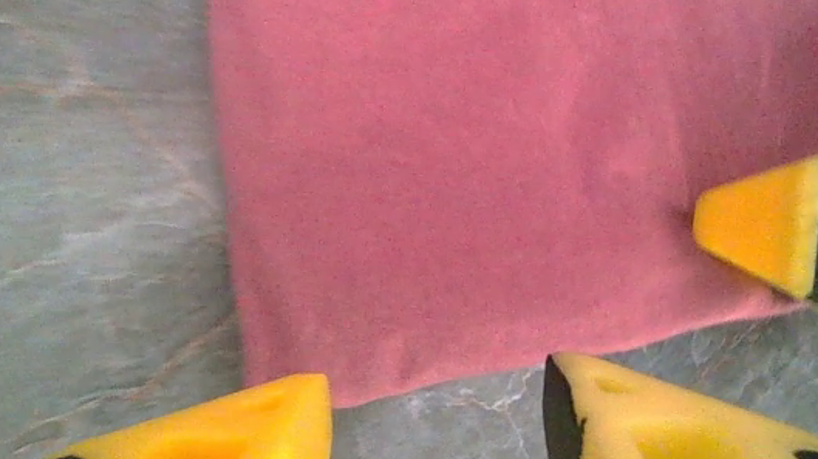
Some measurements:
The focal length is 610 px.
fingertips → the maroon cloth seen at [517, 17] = 13 cm.
